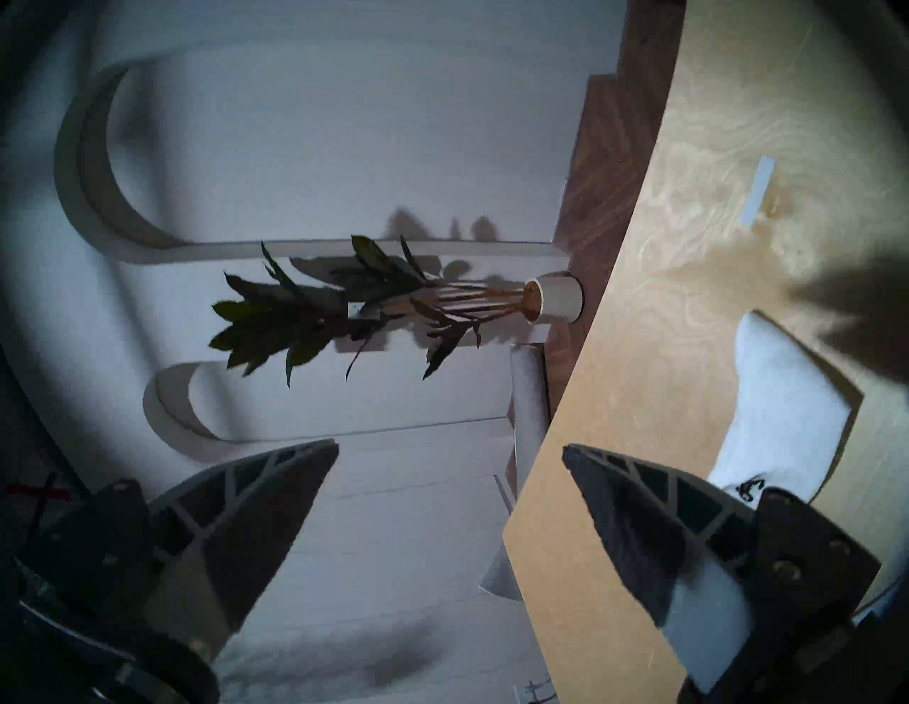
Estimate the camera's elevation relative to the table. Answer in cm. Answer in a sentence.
The lens's height over the table is 23.6 centimeters.
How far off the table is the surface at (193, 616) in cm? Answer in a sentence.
Measured up from the table, the surface at (193, 616) is at 27.7 centimeters.
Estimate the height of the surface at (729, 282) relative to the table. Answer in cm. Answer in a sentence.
Relative to the table, the height of the surface at (729, 282) is 0.0 centimeters.
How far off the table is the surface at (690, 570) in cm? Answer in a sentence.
The surface at (690, 570) is 17.9 centimeters above the table.
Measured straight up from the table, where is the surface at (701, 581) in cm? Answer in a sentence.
Relative to the table, the height of the surface at (701, 581) is 17.8 centimeters.
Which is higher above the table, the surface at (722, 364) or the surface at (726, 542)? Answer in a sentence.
Of the surface at (722, 364) and the surface at (726, 542), the surface at (726, 542) is higher.
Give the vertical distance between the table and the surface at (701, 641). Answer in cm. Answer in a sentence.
Measured up from the table, the surface at (701, 641) is at 17.8 centimeters.
